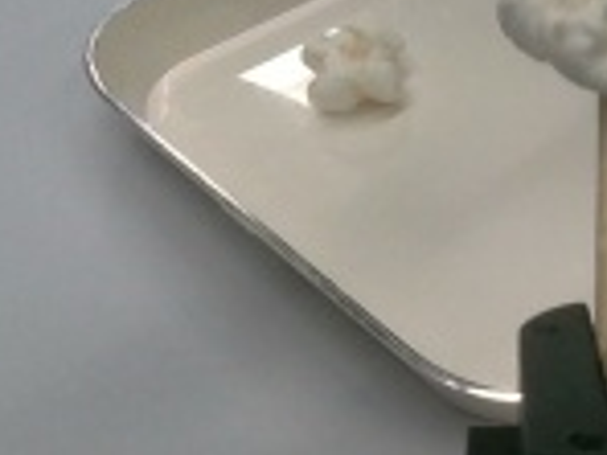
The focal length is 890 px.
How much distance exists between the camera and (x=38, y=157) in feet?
0.716

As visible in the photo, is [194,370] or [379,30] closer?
[194,370]

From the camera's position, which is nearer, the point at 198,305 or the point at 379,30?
the point at 198,305

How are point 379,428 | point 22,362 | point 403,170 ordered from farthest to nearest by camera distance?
point 403,170 → point 22,362 → point 379,428

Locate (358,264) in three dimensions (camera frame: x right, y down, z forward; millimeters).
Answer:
(12, 8, 183)

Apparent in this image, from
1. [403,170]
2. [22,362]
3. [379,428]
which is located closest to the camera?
[379,428]

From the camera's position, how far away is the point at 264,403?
0.164 m

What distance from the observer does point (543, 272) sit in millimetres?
176

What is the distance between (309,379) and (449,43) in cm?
10.7

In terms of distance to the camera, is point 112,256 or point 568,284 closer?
point 568,284

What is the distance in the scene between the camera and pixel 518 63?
0.225 meters

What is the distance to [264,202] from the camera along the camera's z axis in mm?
198

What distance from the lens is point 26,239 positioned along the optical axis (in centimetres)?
20.0

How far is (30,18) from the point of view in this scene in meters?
0.258

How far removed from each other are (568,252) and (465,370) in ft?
0.122

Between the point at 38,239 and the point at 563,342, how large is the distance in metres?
0.136

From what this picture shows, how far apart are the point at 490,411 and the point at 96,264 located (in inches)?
3.45

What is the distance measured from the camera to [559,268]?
0.176 meters

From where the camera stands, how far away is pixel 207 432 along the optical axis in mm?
161

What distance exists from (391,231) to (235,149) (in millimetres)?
43

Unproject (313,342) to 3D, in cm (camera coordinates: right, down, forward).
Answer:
(0.2, 2.2, 17.2)

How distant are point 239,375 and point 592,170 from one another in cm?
9.0

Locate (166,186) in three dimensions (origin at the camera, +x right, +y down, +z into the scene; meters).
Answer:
(-0.028, -0.008, 0.207)
